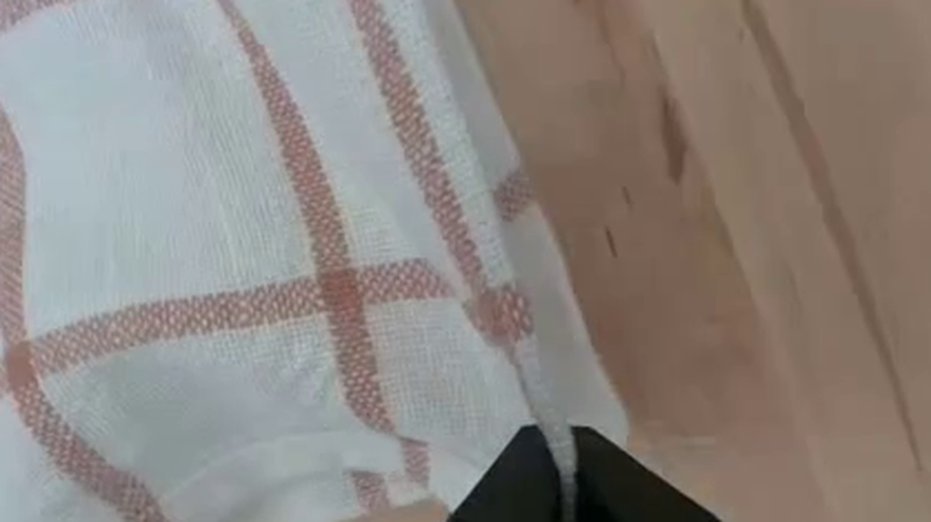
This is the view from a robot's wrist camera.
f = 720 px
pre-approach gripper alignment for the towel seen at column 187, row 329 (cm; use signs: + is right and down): (-7.2, -0.8)
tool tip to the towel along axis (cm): 3.8
